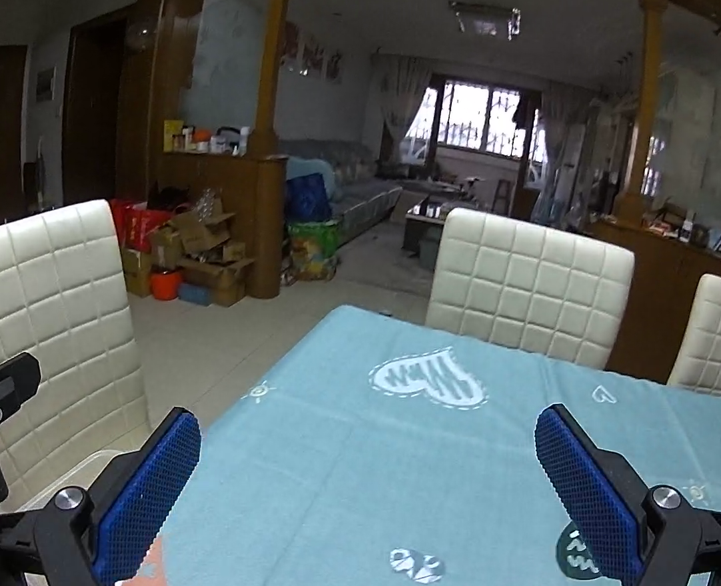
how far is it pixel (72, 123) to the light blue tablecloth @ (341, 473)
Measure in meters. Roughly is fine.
It comes to 3.6 m.
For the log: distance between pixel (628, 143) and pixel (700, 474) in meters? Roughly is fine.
About 4.2 m.
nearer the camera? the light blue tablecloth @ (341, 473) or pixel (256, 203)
Should be the light blue tablecloth @ (341, 473).
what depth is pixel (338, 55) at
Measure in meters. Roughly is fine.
Depth: 4.3 m.
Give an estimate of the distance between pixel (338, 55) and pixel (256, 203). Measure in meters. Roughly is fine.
Somewhere around 3.1 m.
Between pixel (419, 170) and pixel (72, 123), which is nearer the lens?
It looks like pixel (72, 123) is nearer.
